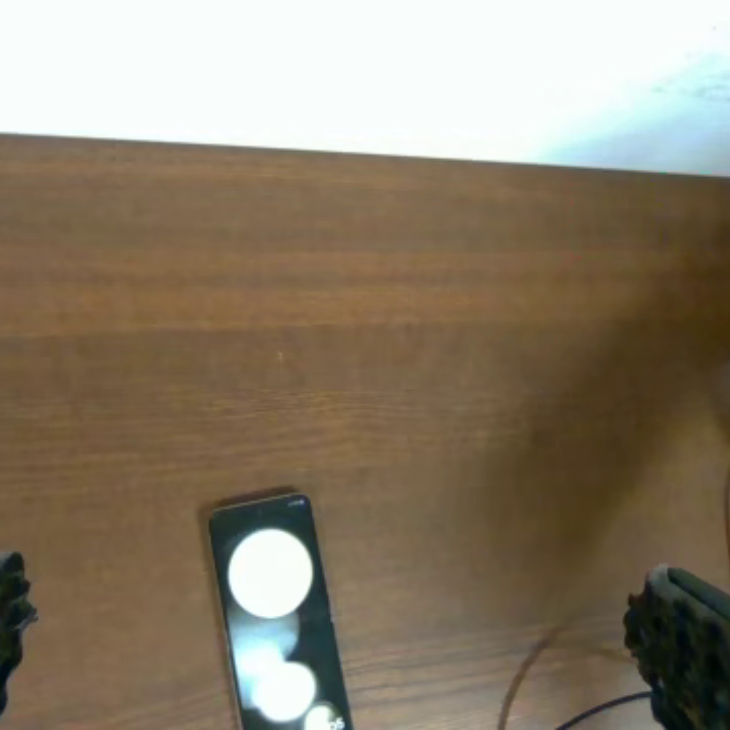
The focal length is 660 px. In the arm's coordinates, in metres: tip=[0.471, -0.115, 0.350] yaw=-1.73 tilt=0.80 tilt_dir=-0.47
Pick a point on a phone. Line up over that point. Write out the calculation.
Phone: pixel (282, 645)
Spot straight below the gripper: (177, 573)
Error right in the image ≈ 0.070 m
Error up in the image ≈ -0.044 m
Image right, in the arm's axes = (cos(yaw), sin(yaw)) = (cos(-1.73), sin(-1.73)) = (-0.159, -0.987)
Image up, in the arm's axes = (-sin(yaw), cos(yaw)) = (0.987, -0.159)
Move = error right × image right + error up × image up = 0.070 × (-0.159, -0.987) + (-0.044) × (0.987, -0.159) = (-0.055, -0.062) m
New position = tip + move = (0.471, -0.115) + (-0.055, -0.062) = (0.416, -0.177) m
Length of the move = √((-0.055)² + (-0.062)²) = 0.083 m
Lined up before the move (within 0.02 m)? 0.083 ≥ 0.02, so no
